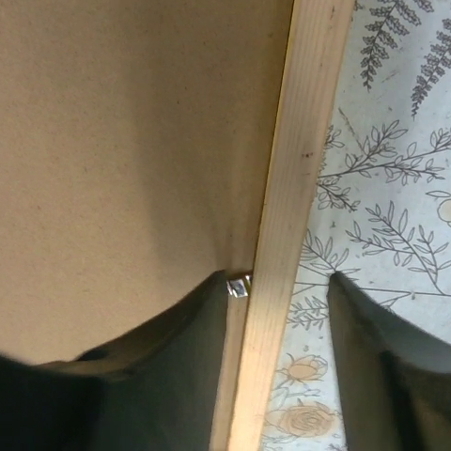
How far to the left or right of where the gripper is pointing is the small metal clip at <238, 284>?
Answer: Left 0.015 m
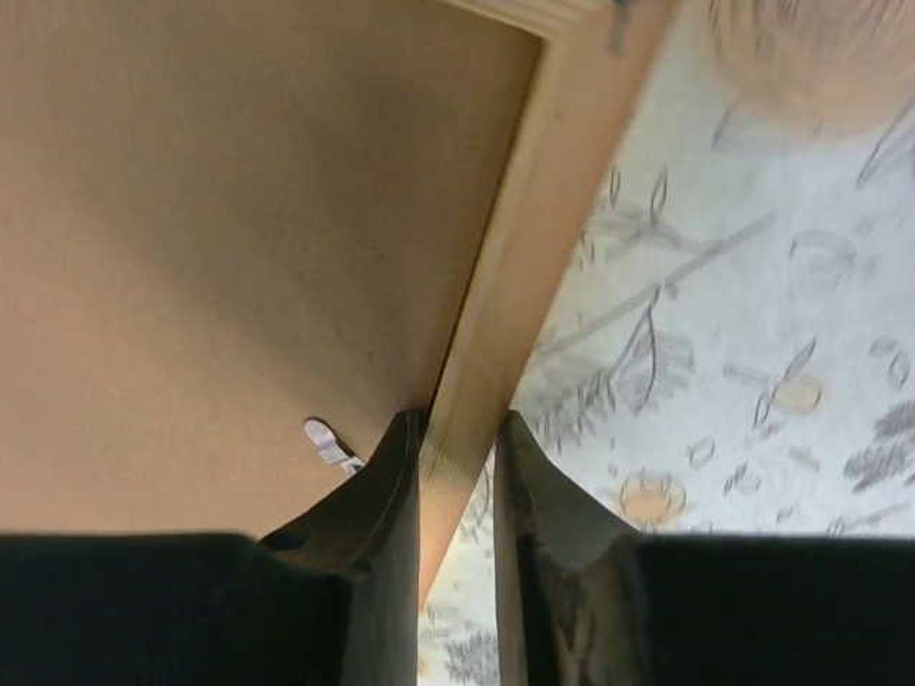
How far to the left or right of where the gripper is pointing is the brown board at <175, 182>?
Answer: Left 0.061 m
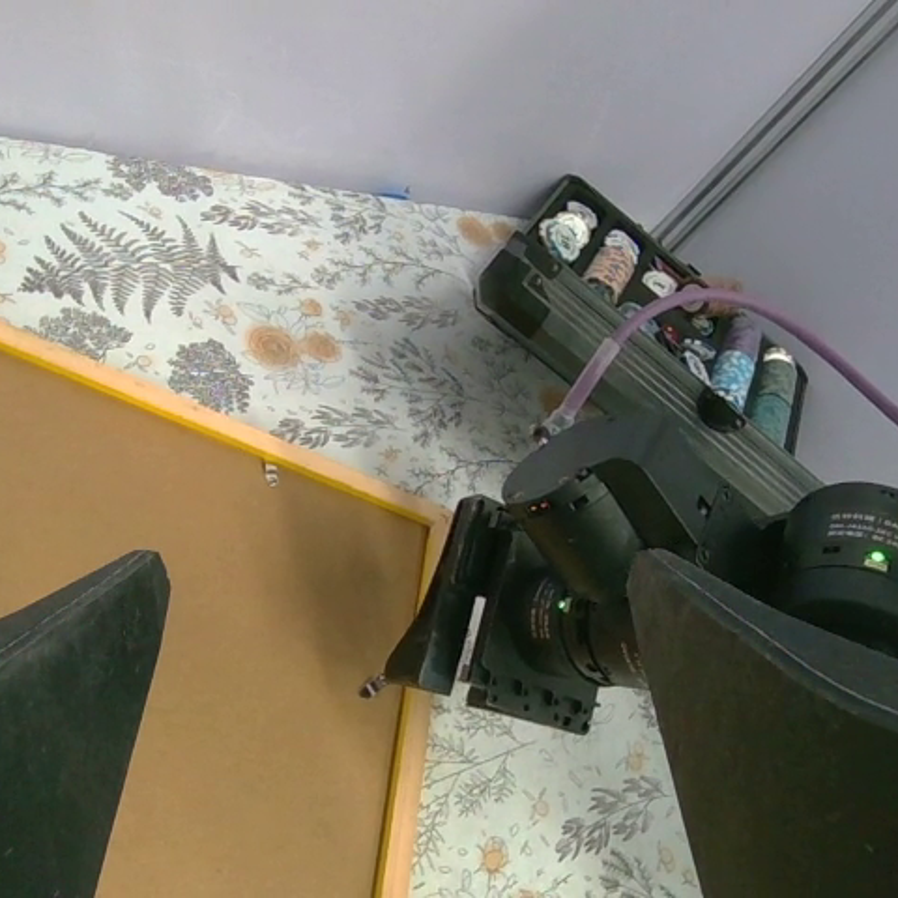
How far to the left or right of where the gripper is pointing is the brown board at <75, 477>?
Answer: Left 0.195 m
